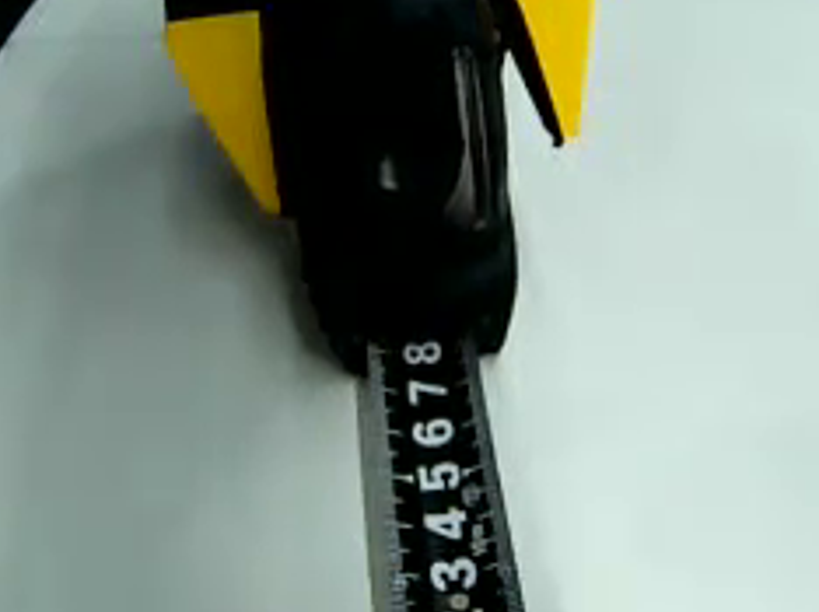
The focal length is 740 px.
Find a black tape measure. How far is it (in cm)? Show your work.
Pixel: (435, 473)
Edge pixels: (379, 558), (507, 536)
Apparent size = sqrt((507 - 379)**2 + (558 - 536)**2) = 130 px
Actual size ~ 2.4 cm
Depth = focal length * actual size / apparent size = 740 * 2.4 / 130 = 13.7 cm
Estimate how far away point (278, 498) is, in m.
0.151
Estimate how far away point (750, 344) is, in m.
0.173
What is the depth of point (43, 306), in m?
0.190
